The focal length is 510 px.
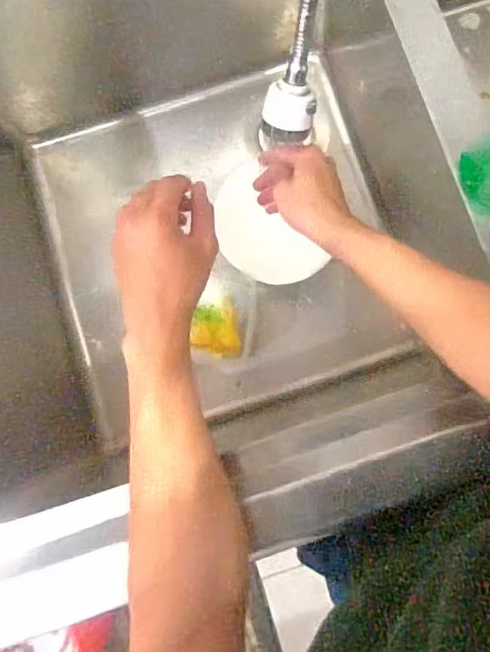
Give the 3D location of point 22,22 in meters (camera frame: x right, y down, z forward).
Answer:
(-0.302, -0.412, 0.673)

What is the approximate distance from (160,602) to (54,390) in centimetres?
37.5

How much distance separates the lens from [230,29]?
0.708 m

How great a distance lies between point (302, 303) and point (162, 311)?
401 mm

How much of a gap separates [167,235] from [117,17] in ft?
1.628

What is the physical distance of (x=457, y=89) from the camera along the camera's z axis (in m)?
0.459

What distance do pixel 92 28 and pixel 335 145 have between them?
0.395 meters

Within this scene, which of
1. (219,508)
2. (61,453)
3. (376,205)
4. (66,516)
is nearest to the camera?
(219,508)

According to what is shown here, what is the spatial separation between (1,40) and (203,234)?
0.500 m

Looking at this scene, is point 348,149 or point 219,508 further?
point 348,149

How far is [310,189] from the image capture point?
0.465 metres

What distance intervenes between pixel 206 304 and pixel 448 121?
0.395 m

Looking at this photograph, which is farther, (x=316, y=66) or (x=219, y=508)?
(x=316, y=66)

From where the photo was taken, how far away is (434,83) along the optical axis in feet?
1.518

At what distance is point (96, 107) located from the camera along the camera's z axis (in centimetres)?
80.7

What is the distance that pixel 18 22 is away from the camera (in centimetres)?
67.0

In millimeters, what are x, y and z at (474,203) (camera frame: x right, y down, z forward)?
(212, -113, 448)

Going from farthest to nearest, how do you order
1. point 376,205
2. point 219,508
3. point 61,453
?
1. point 376,205
2. point 61,453
3. point 219,508

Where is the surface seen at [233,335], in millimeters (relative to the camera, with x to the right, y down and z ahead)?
(-14, 11, 709)

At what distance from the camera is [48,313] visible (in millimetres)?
738

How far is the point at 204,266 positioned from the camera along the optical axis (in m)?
0.423

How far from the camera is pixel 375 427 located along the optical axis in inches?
18.82

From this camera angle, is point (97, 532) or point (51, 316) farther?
point (51, 316)
